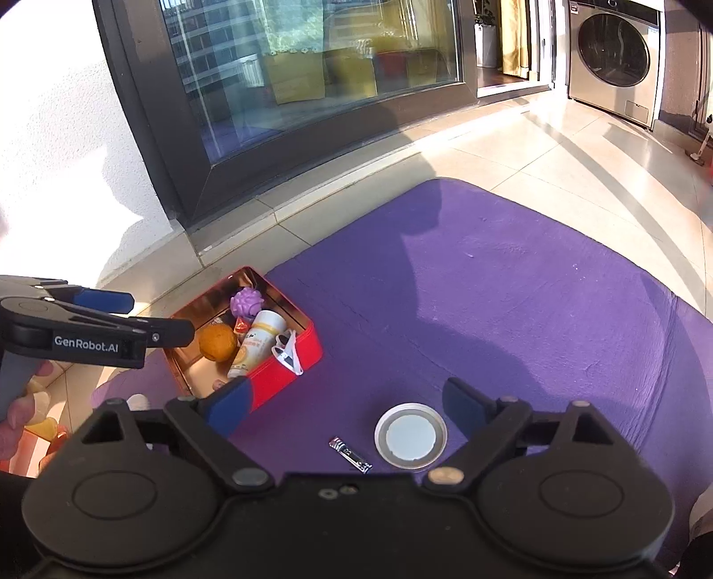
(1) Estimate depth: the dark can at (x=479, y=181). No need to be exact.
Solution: There isn't a dark can in this view.
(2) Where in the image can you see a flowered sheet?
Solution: I'd need a view that shows the flowered sheet, and this one doesn't.
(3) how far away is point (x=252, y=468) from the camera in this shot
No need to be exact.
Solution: 6 cm
